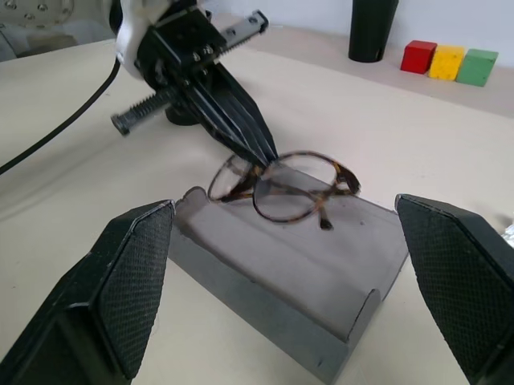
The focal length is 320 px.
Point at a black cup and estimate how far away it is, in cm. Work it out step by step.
Position in the image: (368, 48)
Opposite edges: (350, 28), (389, 32)
Size in the image = √((389 − 350)² + (32 − 28)²) = 39 px
Physical size ≈ 6.6 cm
Depth = focal length × physical size ÷ size in the image = 320 × 6.6 ÷ 39 = 54.2 cm
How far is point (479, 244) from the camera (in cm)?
6.6
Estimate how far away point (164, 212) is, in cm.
9.3
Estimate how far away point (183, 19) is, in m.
0.18
